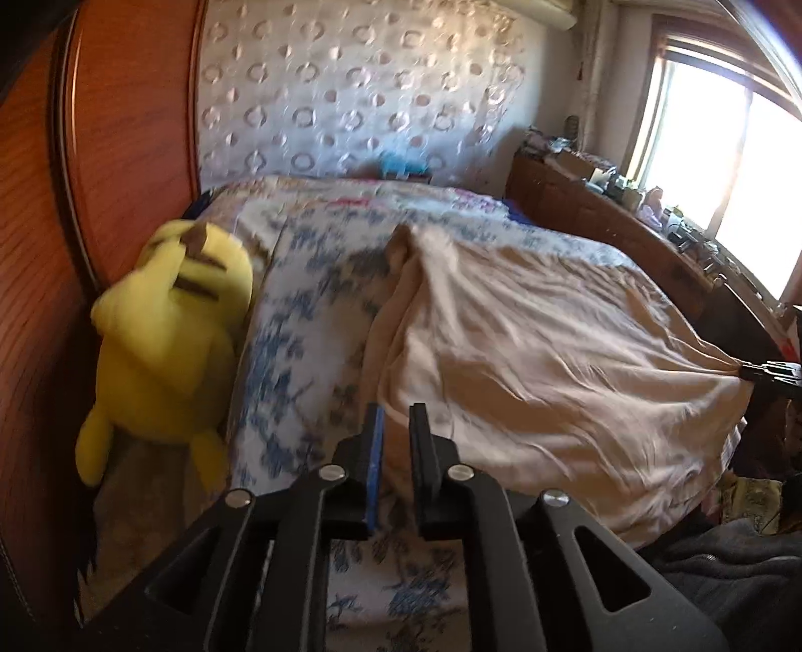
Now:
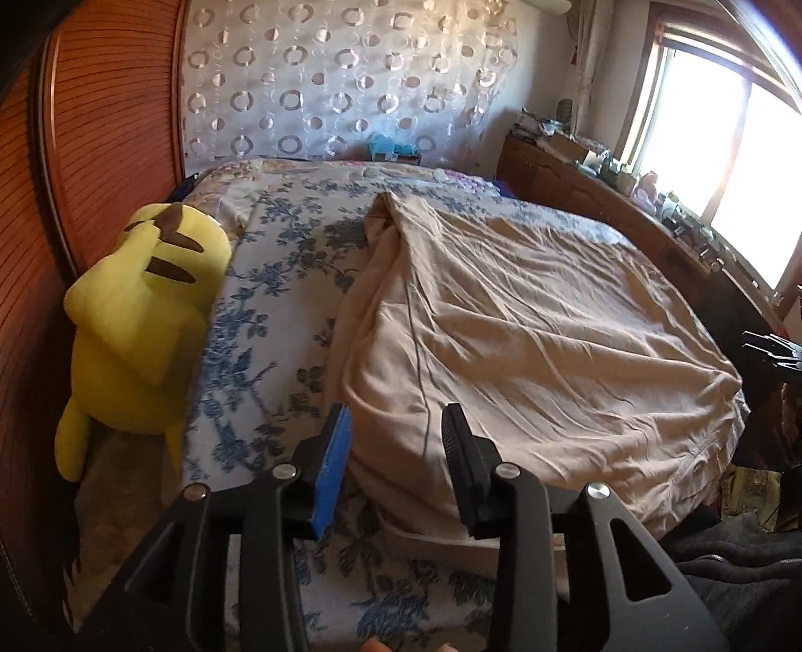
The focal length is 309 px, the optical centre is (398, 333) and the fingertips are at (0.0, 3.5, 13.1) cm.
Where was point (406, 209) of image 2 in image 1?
[425, 241]
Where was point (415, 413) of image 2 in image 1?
[440, 426]
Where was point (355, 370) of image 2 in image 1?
[388, 389]
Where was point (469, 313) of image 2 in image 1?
[485, 336]
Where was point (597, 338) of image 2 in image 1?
[598, 357]
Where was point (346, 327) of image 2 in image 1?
[376, 350]
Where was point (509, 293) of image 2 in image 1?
[519, 317]
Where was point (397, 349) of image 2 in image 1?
[424, 370]
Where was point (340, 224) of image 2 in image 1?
[363, 252]
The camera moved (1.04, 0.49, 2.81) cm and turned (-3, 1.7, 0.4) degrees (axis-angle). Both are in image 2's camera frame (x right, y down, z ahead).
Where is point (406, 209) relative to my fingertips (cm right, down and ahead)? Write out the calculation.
Same point in image 1: (425, 241)
Lens distortion: too large to triangulate
Depth ≈ 27.6 cm
Right of the camera ≈ 0.7 cm
Down from the camera ≈ -11.8 cm
Offset = (right, down, depth) − fingertips = (0.7, -11.8, 27.6) − (0.0, 3.5, 13.1) = (0.7, -15.3, 14.5) cm
Is that point where the fingertips would close? no
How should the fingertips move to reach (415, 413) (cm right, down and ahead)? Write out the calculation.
Same point in image 1: (440, 426)
Lens distortion: too large to triangulate
Depth ≈ 14.0 cm
Right of the camera = (x − centre x) × depth ÷ focal length = (415 − 398) × 14.0 ÷ 309 = 0.8 cm
Down from the camera = (y − centre y) × depth ÷ focal length = (413 − 333) × 14.0 ÷ 309 = 3.6 cm
Offset = (right, down, depth) − fingertips = (0.8, 3.6, 14.0) − (0.0, 3.5, 13.1) = (0.8, 0.1, 0.9) cm
Is that point where the fingertips would close? maybe
